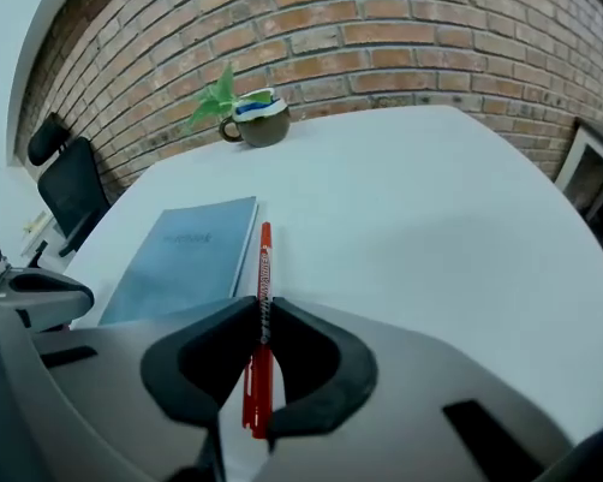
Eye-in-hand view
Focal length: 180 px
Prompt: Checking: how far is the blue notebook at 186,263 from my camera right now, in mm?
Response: Its depth is about 157 millimeters.

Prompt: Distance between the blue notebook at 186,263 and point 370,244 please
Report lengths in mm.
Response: Estimated: 167 millimeters.

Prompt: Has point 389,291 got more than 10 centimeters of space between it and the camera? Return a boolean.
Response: True

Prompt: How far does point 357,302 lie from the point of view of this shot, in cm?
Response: I'd say 12.2 centimeters.

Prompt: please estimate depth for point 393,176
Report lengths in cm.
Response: Approximately 18.7 centimeters.

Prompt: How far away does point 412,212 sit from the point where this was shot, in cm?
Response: It's about 15.5 centimeters away.

